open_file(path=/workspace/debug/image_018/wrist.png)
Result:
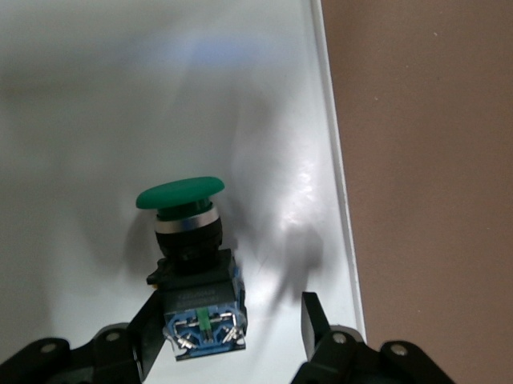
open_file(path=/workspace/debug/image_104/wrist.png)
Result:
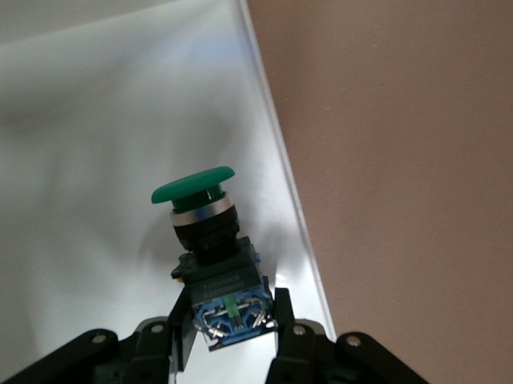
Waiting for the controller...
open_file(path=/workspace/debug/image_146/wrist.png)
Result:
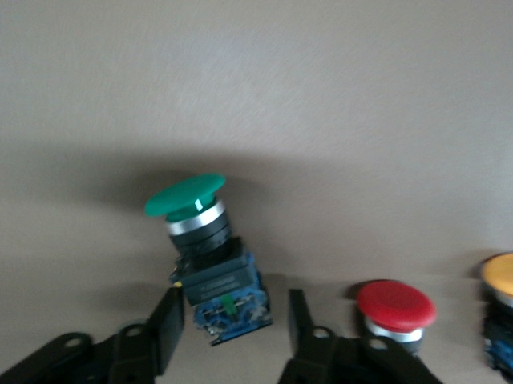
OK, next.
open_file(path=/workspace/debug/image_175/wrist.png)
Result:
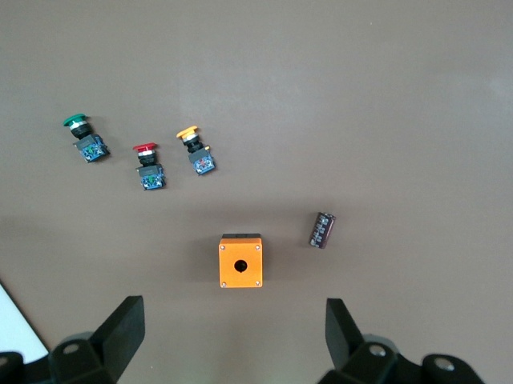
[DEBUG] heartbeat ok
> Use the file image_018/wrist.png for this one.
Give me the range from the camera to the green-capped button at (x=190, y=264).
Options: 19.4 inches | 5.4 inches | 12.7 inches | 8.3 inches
5.4 inches
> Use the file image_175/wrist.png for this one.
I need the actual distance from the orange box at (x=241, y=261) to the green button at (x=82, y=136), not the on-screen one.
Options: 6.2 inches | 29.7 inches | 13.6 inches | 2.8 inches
13.6 inches
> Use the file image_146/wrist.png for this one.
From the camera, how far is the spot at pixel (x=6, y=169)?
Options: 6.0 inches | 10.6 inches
6.0 inches
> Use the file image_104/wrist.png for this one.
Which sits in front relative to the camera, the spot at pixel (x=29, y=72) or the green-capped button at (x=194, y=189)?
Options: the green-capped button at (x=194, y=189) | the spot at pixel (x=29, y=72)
the green-capped button at (x=194, y=189)
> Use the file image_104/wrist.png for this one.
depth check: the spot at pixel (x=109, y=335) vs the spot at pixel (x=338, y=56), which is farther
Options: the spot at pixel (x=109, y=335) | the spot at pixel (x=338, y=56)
the spot at pixel (x=338, y=56)
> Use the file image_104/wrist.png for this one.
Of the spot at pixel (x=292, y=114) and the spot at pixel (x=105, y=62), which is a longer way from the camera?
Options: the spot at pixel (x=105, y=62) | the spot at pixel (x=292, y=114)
the spot at pixel (x=292, y=114)
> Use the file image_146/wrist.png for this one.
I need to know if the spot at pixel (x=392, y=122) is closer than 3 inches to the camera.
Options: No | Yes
No
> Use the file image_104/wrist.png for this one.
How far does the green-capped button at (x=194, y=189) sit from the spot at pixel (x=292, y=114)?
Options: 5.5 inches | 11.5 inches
5.5 inches
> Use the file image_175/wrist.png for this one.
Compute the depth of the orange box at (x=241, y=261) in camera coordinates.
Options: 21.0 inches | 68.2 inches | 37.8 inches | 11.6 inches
21.0 inches
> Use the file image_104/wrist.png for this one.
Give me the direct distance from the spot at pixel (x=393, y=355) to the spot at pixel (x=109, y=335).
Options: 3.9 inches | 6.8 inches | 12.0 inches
3.9 inches
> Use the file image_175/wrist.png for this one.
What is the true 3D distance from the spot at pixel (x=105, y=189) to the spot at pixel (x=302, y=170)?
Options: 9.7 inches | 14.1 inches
14.1 inches
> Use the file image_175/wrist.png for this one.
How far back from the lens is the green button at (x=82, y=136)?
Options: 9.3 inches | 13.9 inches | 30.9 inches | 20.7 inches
20.7 inches
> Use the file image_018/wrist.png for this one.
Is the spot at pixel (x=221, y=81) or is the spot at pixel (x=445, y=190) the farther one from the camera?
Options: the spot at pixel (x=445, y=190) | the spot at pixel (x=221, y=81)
the spot at pixel (x=445, y=190)
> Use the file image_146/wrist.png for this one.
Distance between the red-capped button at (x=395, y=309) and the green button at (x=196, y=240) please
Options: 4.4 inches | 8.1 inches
4.4 inches
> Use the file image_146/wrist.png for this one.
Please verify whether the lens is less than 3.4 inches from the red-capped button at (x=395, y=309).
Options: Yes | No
No
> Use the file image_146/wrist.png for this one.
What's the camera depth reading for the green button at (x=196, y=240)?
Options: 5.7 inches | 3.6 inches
5.7 inches
